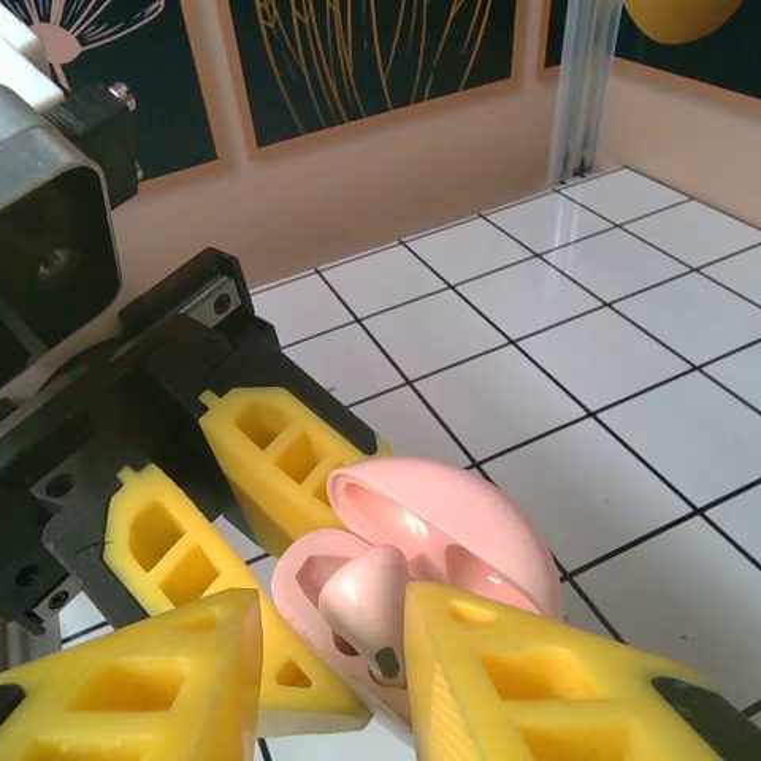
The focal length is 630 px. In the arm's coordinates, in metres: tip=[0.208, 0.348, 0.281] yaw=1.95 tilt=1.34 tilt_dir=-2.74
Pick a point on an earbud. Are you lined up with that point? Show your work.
Earbud: pixel (360, 603)
Where the gripper would land if lowered vertically: (341, 674)
Gap right in the picture ~ 0.004 m
Gap up in the picture ~ 0.006 m
Picture right, in the arm's axes = (cos(yaw), sin(yaw)) = (cos(1.95), sin(1.95)) = (-0.370, 0.929)
Picture up, in the arm's axes = (-sin(yaw), cos(yaw)) = (-0.929, -0.370)
Move = gap right * picture right + gap up * picture up = 0.004 * (-0.370, 0.929) + 0.006 * (-0.929, -0.370) = (-0.007, 0.001) m
Goal = tip + move = (0.208, 0.348) + (-0.007, 0.001) = (0.201, 0.349) m
Length of the move = sqrt((-0.007)**2 + 0.001**2) = 0.007 m
Lined up (within 0.02 m)? 0.007 < 0.02, so yes
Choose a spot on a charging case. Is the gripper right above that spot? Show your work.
Charging case: pixel (463, 535)
Where the gripper would land if lowered vertically: (341, 674)
Gap right in the picture ~ 0.022 m
Gap up in the picture ~ 0.014 m
Picture right, in the arm's axes = (cos(yaw), sin(yaw)) = (cos(1.95), sin(1.95)) = (-0.370, 0.929)
Picture up, in the arm's axes = (-sin(yaw), cos(yaw)) = (-0.929, -0.370)
Move = gap right * picture right + gap up * picture up = 0.022 * (-0.370, 0.929) + 0.014 * (-0.929, -0.370) = (-0.021, 0.015) m
Goal = tip + move = (0.208, 0.348) + (-0.021, 0.015) = (0.187, 0.363) m
Length of the move = sqrt((-0.021)**2 + 0.015**2) = 0.026 m
Lined up (within 0.02 m)? 0.026 >= 0.02, so no
